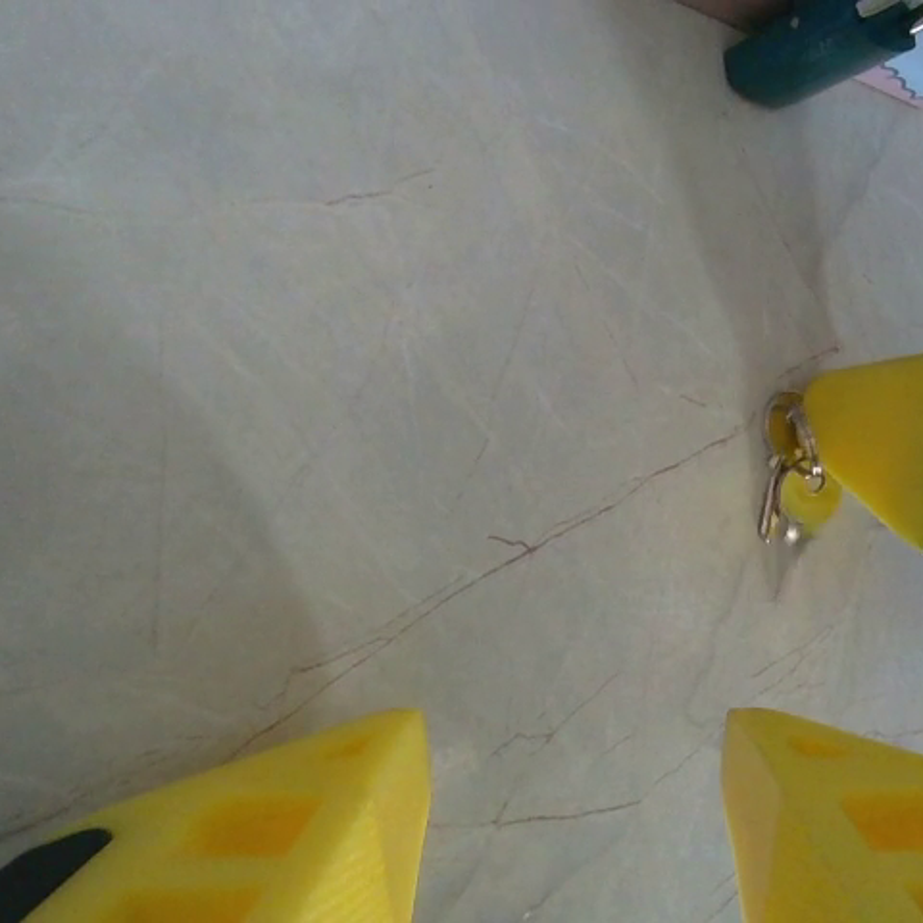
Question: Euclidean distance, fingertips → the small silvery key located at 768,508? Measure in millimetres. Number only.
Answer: 77

